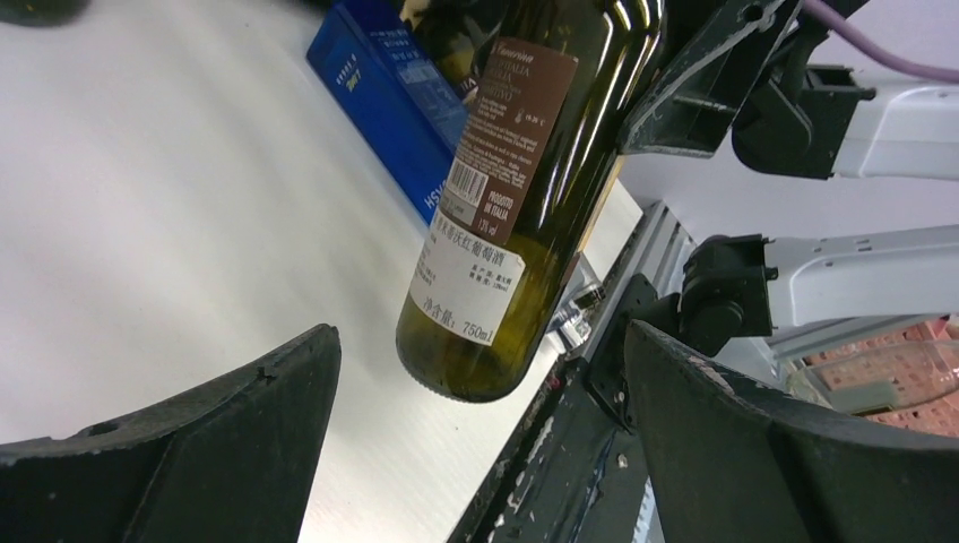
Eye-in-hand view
In 3D, how far are the fingertips from the wine bottle at (573, 59) in cm? Just the number.

11.3

